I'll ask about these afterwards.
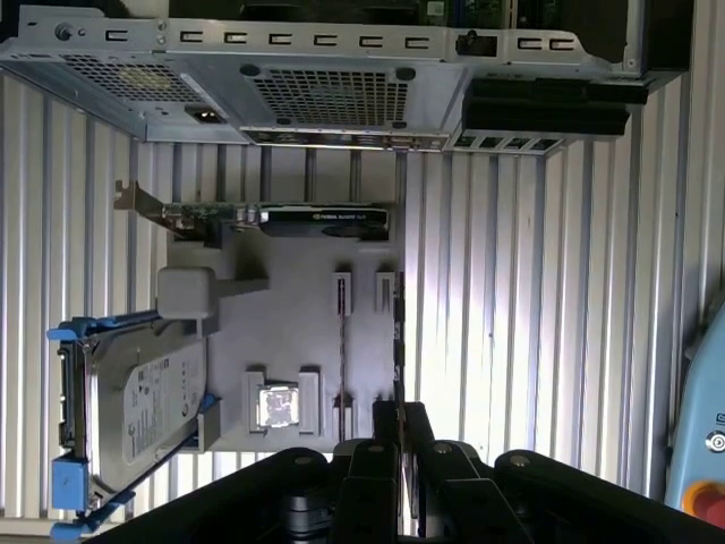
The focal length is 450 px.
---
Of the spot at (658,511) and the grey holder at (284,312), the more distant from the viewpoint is the grey holder at (284,312).
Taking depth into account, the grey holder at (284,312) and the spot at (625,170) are 315 millimeters apart.
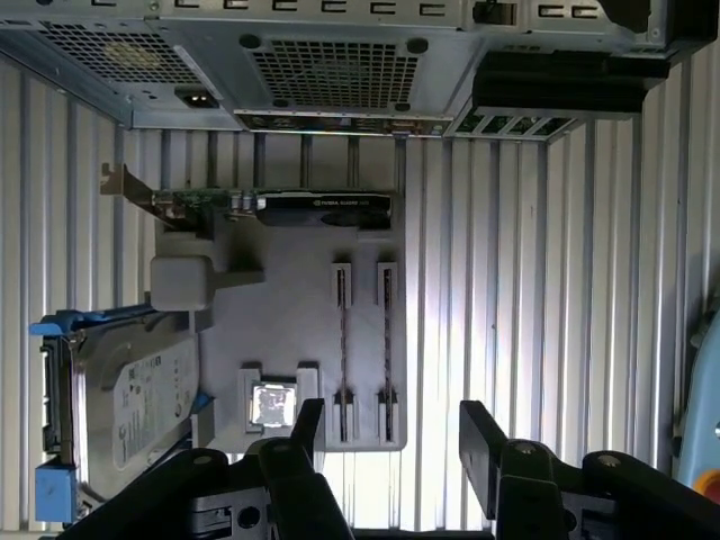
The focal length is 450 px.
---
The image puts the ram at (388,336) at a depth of 369 millimeters.
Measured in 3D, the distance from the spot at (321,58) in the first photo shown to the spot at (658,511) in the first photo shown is 216 millimeters.
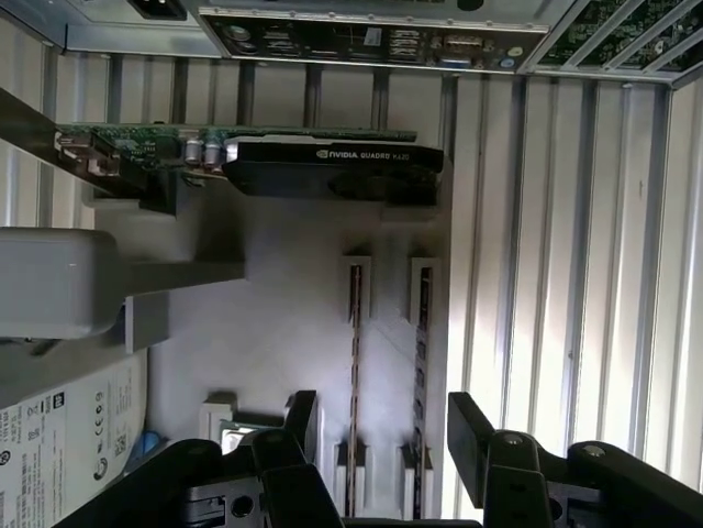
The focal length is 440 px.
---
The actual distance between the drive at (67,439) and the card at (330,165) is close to 162 millimeters.
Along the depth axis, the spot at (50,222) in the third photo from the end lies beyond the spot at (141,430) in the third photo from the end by 105 millimeters.
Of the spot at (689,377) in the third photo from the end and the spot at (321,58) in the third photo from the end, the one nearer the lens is the spot at (321,58) in the third photo from the end.
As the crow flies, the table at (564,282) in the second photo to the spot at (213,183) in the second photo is 306 millimeters.
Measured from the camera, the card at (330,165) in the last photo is 170 millimeters away.
